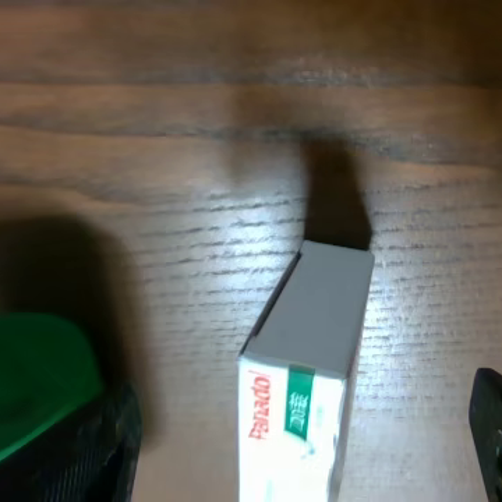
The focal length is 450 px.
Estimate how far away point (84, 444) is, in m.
0.073
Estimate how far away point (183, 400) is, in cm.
17.4
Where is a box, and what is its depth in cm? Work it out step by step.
Location: (301, 347)
Opposite edges: (239, 365), (352, 383)
Span in pixels = sqrt((352 - 239)**2 + (383 - 365)**2) = 114 px
Real span ~ 2.3 cm
Depth = focal length * real span / span in pixels = 450 * 2.3 / 114 = 9.1 cm
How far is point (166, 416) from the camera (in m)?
0.178
